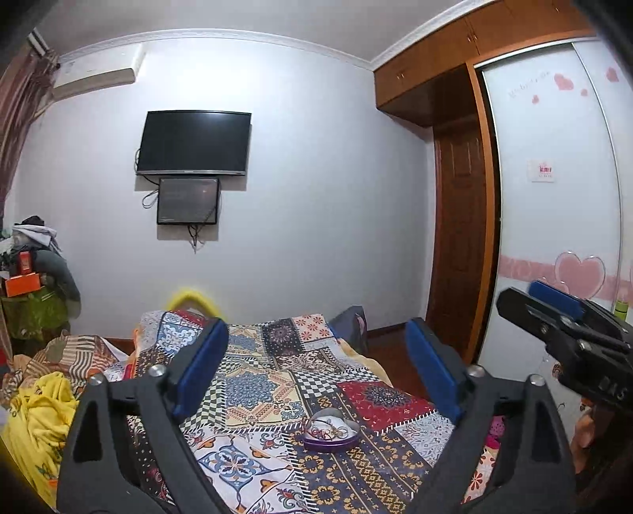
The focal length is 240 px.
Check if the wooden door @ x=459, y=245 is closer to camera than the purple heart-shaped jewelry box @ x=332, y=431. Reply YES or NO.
NO
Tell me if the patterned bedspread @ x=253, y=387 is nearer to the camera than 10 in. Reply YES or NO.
NO
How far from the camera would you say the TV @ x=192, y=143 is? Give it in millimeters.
1253 mm
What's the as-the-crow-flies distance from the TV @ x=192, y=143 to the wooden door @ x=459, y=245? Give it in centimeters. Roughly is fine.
218 cm
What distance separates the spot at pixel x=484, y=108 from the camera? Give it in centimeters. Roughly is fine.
91 cm
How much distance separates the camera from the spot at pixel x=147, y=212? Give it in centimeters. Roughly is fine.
126 cm
